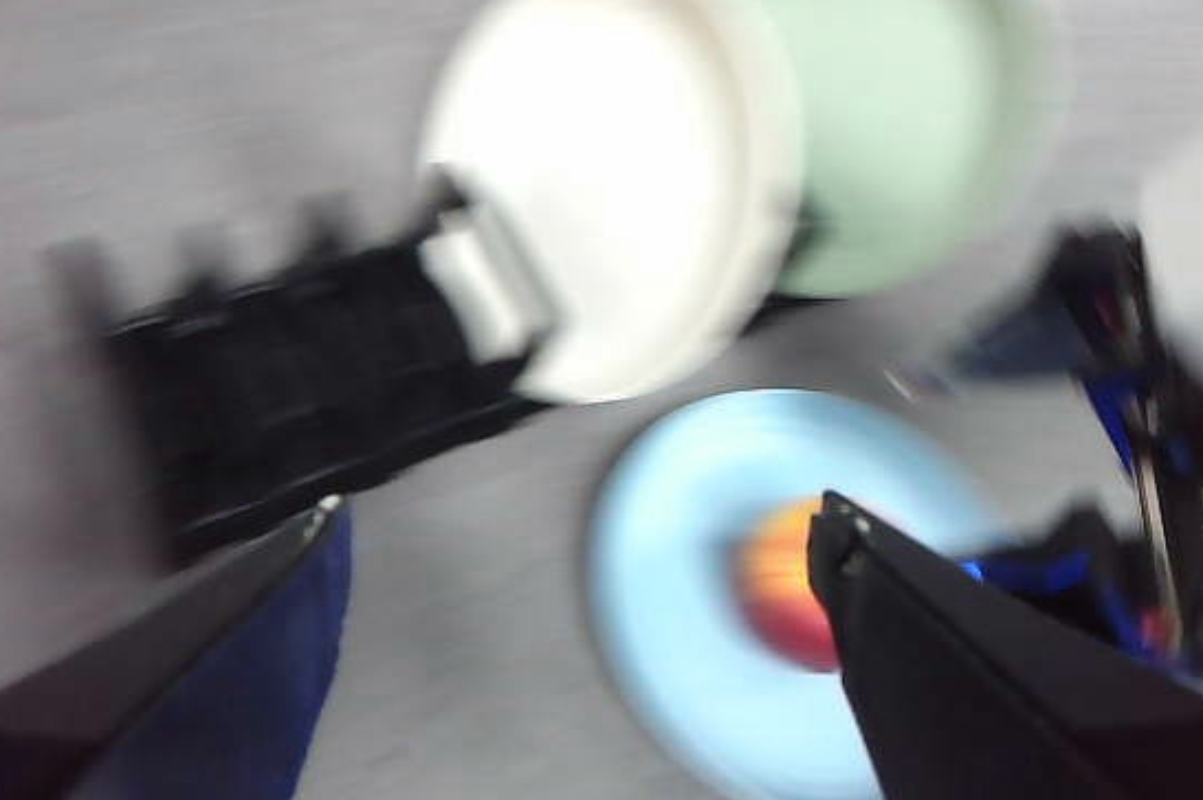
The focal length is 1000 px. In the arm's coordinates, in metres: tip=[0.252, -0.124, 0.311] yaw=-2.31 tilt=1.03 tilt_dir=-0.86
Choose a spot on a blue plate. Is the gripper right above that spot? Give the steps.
Blue plate: at (667, 548)
Where the gripper would land: below the image
Offset right in the image ~ 0.096 m
Offset up in the image ~ 0.144 m
Image right, in the arm's axes = (cos(yaw), sin(yaw)) = (cos(-2.31), sin(-2.31)) = (-0.674, -0.739)
Image up, in the arm's axes = (-sin(yaw), cos(yaw)) = (0.739, -0.674)
Move = offset right * image right + offset up * image up = 0.096 * (-0.674, -0.739) + 0.144 * (0.739, -0.674) = (0.042, -0.168) m
Target = tip + move = (0.252, -0.124) + (0.042, -0.168) = (0.294, -0.292) m
Length of the move = sqrt(0.042**2 + (-0.168)**2) = 0.173 m
Lined up (within 0.02 m)? 0.173 >= 0.02, so no
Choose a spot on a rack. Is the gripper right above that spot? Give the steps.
Rack: at (306, 379)
Where the gripper would land: below the image
Offset right in the image ~ -0.076 m
Offset up in the image ~ 0.202 m
Image right, in the arm's axes = (cos(yaw), sin(yaw)) = (cos(-2.31), sin(-2.31)) = (-0.674, -0.739)
Image up, in the arm's axes = (-sin(yaw), cos(yaw)) = (0.739, -0.674)
Move = offset right * image right + offset up * image up = -0.076 * (-0.674, -0.739) + 0.202 * (0.739, -0.674) = (0.201, -0.080) m
Target = tip + move = (0.252, -0.124) + (0.201, -0.080) = (0.453, -0.204) m
Length of the move = sqrt(0.201**2 + (-0.080)**2) = 0.216 m
Lined up (within 0.02 m)? 0.216 >= 0.02, so no
